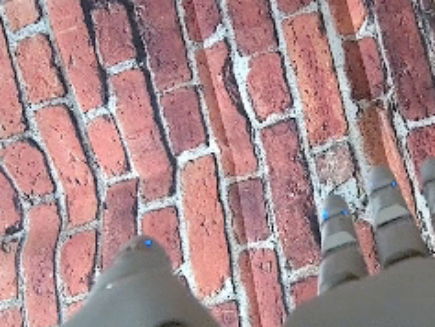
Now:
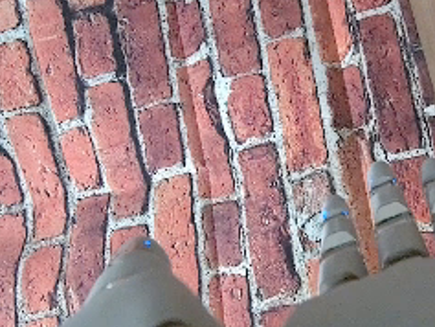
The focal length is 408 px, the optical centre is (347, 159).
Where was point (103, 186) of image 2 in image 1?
[131, 171]
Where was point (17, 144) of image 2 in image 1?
[46, 135]
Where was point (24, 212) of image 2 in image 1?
[57, 200]
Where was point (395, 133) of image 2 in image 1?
[413, 101]
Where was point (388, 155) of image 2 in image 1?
[408, 123]
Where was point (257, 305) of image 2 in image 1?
[287, 277]
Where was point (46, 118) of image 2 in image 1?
[72, 108]
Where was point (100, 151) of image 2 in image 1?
[125, 137]
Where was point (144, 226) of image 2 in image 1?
[172, 208]
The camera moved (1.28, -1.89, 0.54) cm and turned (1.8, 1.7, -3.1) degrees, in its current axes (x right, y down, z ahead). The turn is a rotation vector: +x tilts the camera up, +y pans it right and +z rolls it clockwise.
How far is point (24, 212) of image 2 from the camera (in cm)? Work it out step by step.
Same point in image 1: (57, 200)
Lens distortion: small, but non-square pixels can throw off triangulation
Estimated depth ≈ 62.5 cm
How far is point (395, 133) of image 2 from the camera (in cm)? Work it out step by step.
Same point in image 1: (413, 101)
Lens distortion: small, but non-square pixels can throw off triangulation
Estimated depth ≈ 56.8 cm
